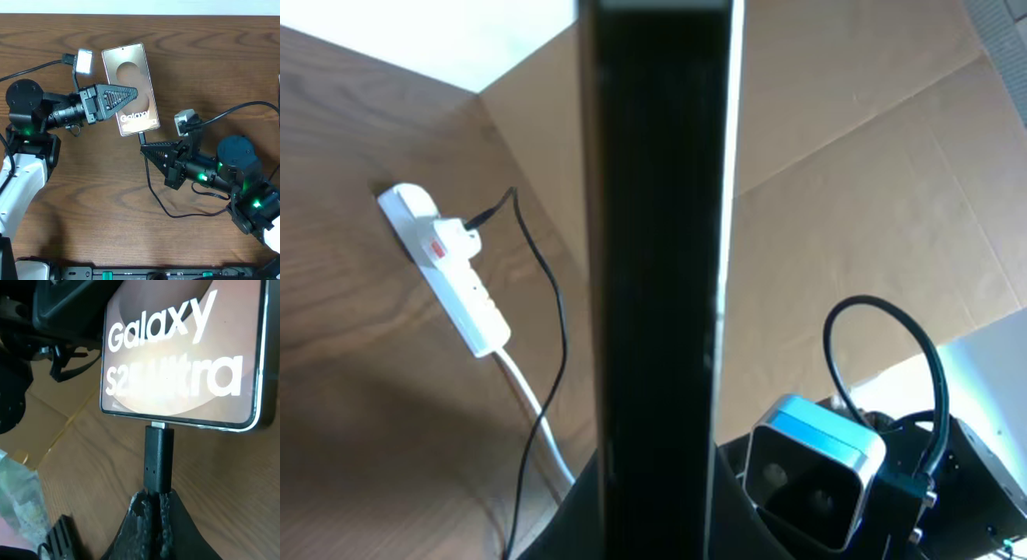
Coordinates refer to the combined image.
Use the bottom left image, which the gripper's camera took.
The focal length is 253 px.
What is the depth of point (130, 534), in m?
0.067
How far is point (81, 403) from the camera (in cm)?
84.7
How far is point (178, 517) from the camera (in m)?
0.074
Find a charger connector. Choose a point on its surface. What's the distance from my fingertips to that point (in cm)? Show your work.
Where the fingertips would meet: pixel (147, 511), depth ≈ 9.5 cm
Charger connector: pixel (157, 455), depth ≈ 8.7 cm
Ahead = object depth − fingertip depth = 8.7 − 9.5 = -0.8 cm
Right of the fingertips ≈ 0.3 cm
Down from the fingertips ≈ -2.2 cm
Total distance = √(ahead² + right² + down²) = √((-0.8)² + 0.3² + (-2.2)²) = 2.4 cm
